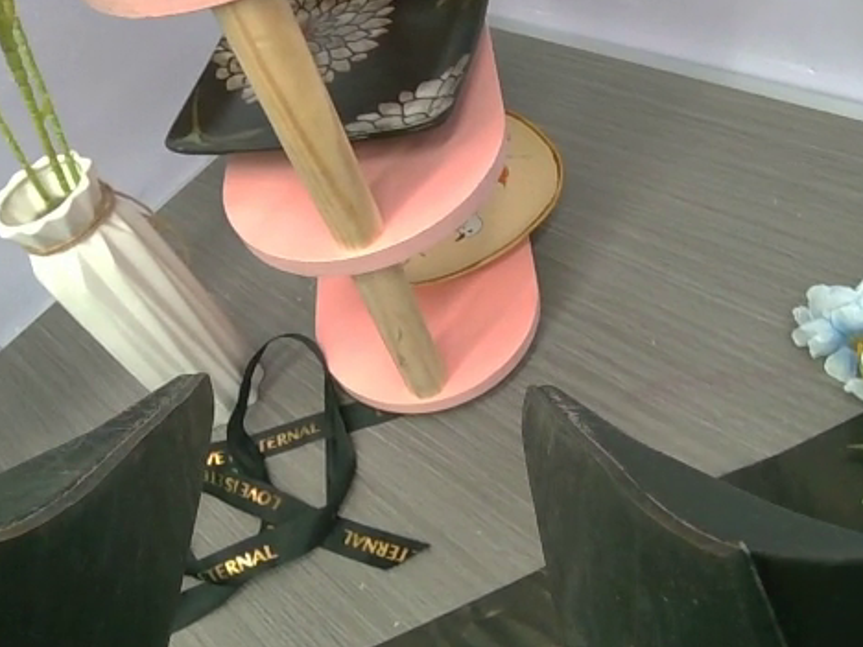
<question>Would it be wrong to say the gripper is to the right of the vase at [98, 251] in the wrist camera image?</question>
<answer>no</answer>
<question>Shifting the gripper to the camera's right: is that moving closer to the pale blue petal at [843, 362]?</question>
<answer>yes</answer>
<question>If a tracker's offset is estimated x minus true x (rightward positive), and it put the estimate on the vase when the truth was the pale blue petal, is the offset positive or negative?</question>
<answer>negative</answer>
